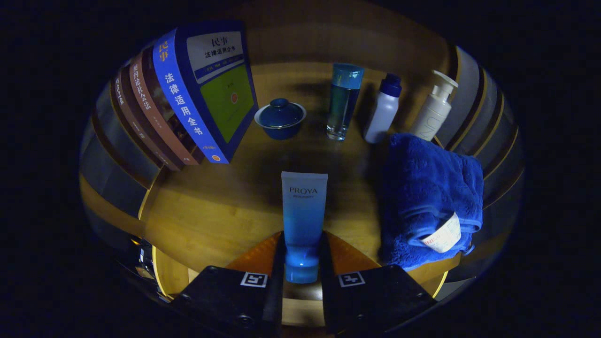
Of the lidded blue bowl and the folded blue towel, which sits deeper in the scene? The lidded blue bowl is further.
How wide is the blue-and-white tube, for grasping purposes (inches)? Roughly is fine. I'd put it at 1 inch.
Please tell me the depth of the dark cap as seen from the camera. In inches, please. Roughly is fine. About 5 inches from the camera.
